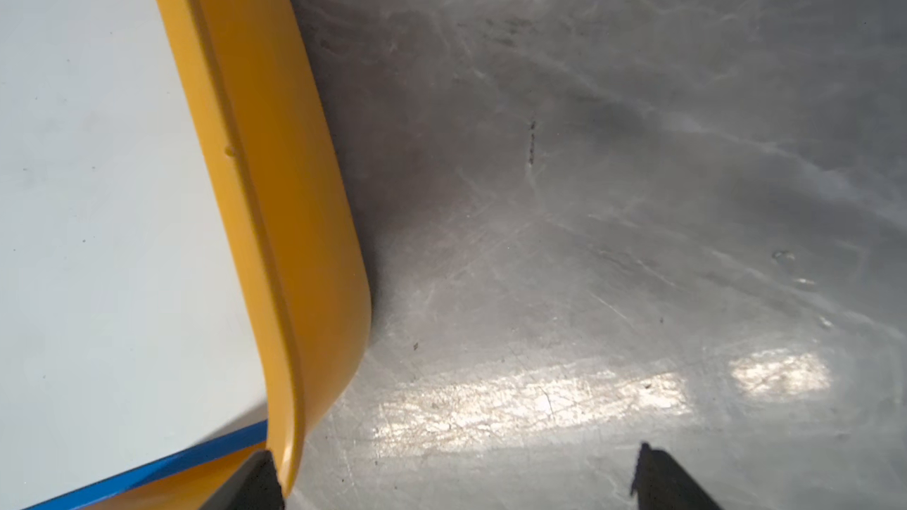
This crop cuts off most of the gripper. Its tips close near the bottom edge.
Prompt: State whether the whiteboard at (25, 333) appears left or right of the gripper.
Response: Left.

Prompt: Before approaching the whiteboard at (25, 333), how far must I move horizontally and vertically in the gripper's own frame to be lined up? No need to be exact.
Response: Move the gripper 15 centimeters to the left and 2 centimeters down.

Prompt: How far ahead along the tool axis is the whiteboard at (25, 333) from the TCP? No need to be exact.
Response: 7 centimeters more.

